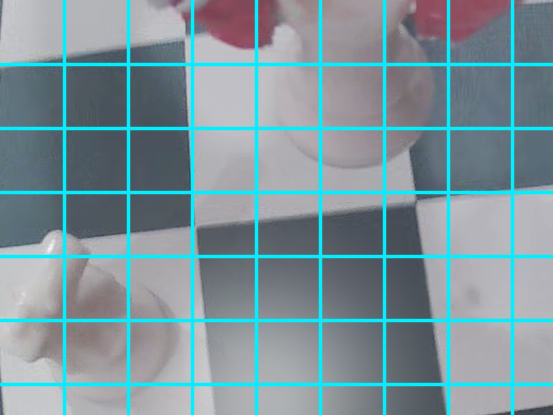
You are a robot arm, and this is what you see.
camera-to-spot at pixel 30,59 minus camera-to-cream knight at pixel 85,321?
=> Subtracting the depth of the cream knight at pixel 85,321 from that of the spot at pixel 30,59 gives 4.1 cm.
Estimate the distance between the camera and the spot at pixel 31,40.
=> Measured from the camera, the spot at pixel 31,40 is 18.3 cm away.
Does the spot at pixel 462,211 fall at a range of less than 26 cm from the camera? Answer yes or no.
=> yes
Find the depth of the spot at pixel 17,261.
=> The distance from the camera to the spot at pixel 17,261 is 17.0 cm.
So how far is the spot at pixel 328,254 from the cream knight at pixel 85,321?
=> The direct distance between the spot at pixel 328,254 and the cream knight at pixel 85,321 works out to 4.5 cm.
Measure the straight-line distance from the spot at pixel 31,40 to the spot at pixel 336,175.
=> The distance separating the spot at pixel 31,40 and the spot at pixel 336,175 is roughly 6.6 cm.
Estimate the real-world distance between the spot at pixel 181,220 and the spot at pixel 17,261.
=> Between the spot at pixel 181,220 and the spot at pixel 17,261, the distance is 3.1 cm.
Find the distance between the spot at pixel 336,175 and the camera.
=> The z-distance from the camera to the spot at pixel 336,175 is 16.8 cm.
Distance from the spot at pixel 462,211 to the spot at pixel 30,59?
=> The spot at pixel 462,211 lies at a distance from the spot at pixel 30,59 of about 8.6 cm.
